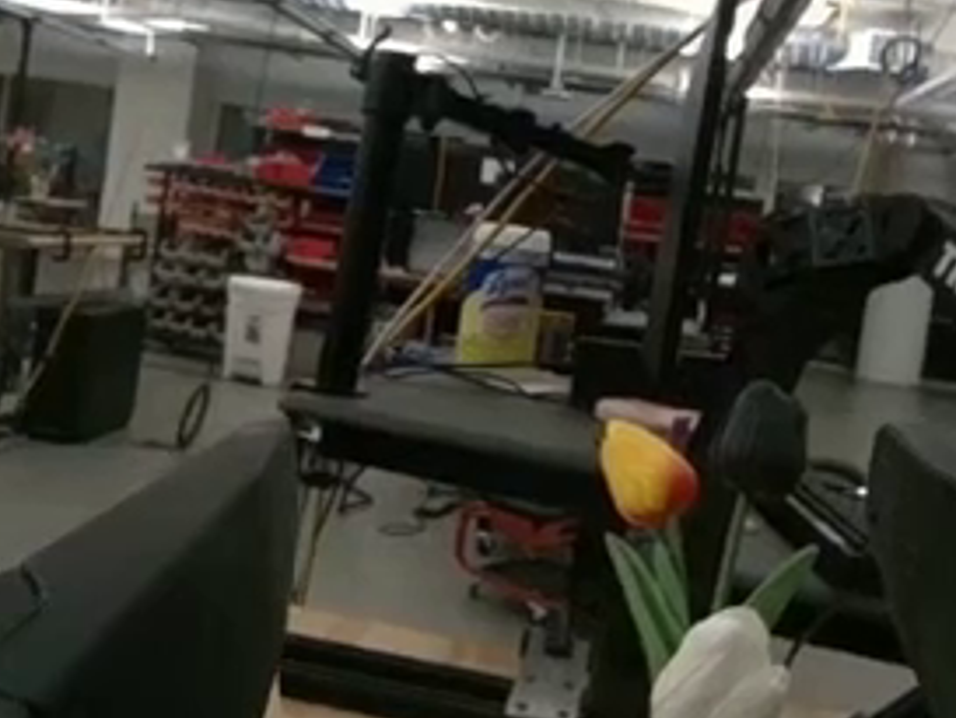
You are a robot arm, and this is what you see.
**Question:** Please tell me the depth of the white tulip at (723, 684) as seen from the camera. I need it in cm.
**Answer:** 31.0 centimetres.

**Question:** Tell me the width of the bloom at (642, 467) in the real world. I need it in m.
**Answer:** 0.035 metres.

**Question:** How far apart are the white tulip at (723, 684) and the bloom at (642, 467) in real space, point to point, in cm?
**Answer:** 13.8 centimetres.

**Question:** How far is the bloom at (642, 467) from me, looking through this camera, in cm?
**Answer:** 44.3 centimetres.

